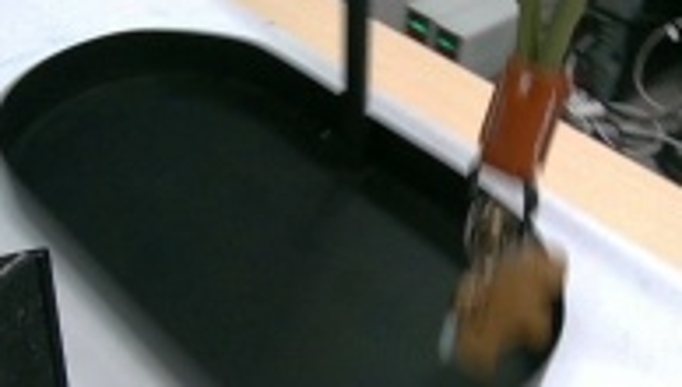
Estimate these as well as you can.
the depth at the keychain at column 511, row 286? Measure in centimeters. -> Roughly 26.7 cm
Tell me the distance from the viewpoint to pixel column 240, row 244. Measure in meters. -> Roughly 0.343 m
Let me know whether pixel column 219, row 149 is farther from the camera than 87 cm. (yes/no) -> No
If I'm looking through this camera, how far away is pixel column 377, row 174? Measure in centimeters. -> Roughly 38.1 cm
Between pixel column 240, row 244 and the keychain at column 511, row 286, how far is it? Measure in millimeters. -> Roughly 130 mm
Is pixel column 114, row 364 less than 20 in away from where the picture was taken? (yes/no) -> Yes
